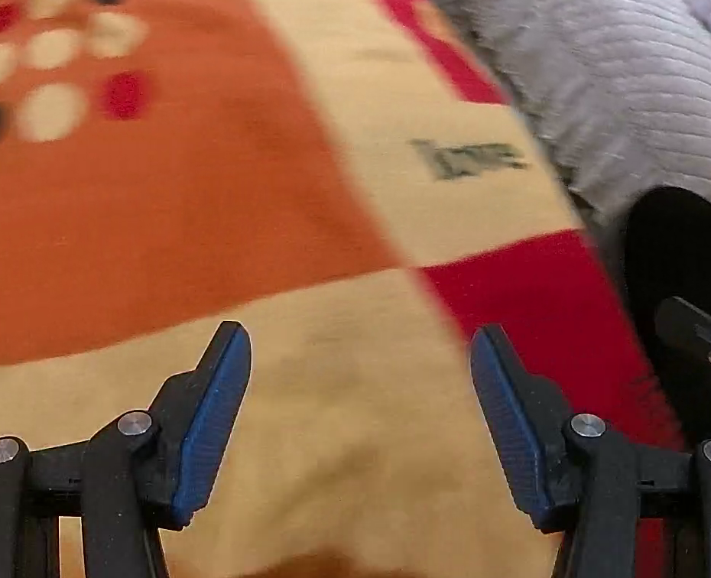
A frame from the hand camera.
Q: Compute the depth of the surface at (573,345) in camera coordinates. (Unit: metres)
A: roughly 0.185 metres
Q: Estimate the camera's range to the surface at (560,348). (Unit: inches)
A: roughly 7.2 inches
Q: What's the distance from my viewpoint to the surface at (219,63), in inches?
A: roughly 8.1 inches
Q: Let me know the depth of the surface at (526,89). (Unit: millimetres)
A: roughly 917 millimetres
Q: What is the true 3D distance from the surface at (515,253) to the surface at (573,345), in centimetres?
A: roughly 4.8 centimetres
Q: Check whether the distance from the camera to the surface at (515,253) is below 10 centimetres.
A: no
